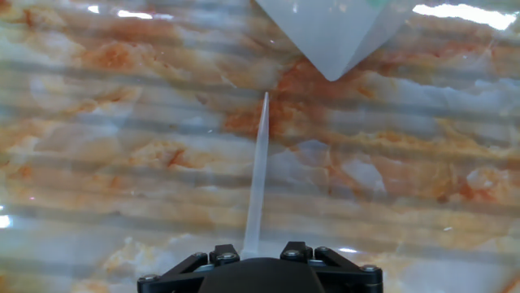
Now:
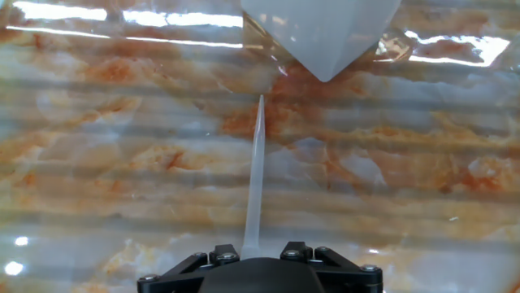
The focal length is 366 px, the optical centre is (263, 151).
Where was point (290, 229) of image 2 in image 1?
[289, 233]
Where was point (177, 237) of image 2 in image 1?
[177, 236]
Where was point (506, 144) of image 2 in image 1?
[505, 155]
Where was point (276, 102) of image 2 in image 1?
[281, 100]
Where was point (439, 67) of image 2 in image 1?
[448, 71]
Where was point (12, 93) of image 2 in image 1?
[3, 76]
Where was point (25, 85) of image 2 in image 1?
[17, 67]
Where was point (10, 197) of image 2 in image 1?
[5, 189]
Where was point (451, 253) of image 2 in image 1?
[442, 262]
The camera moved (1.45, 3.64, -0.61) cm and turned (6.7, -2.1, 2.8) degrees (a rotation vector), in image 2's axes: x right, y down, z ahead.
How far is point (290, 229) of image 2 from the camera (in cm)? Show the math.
Same point in image 1: (289, 233)
Lens distortion: small
Corrected for the turn = (289, 233) rotated by (-6.7, 2.1, -2.8) degrees = (309, 278)
Shift in y = 278 - 229 = 49 px
Pixels from centre = 278 - 151 = 127 px
Depth = (focal length × move down - pixels from centre × move ahead) / shift = (366 × 3.64 - 127 × (-0.61)) / 49 = (1332.24 - (-77.47)) / 49 = 1409.71 / 49 = 28.8 cm
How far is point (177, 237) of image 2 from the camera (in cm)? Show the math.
Same point in image 1: (177, 236)
Lens distortion: small
Corrected for the turn = (177, 236) rotated by (-6.7, 2.1, -2.8) degrees = (194, 286)
Shift in y = 286 - 237 = 49 px
Pixels from centre = 286 - 151 = 135 px
Depth = (focal length × move down - pixels from centre × move ahead) / shift = (366 × 3.64 - 135 × (-0.61)) / 49 = (1332.24 - (-82.35)) / 49 = 1414.59 / 49 = 28.9 cm
